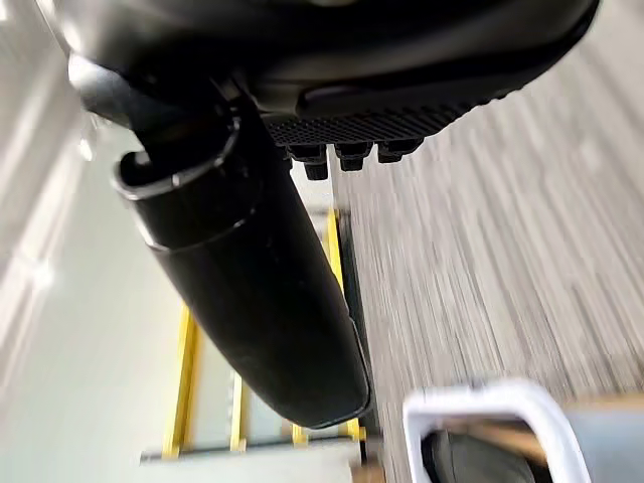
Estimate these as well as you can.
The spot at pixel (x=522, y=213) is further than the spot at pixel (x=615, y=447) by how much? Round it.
~62 centimetres.
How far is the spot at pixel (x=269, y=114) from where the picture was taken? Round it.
~6 centimetres.
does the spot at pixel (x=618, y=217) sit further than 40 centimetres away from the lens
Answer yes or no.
Yes.
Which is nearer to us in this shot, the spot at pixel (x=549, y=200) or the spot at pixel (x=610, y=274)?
The spot at pixel (x=610, y=274).
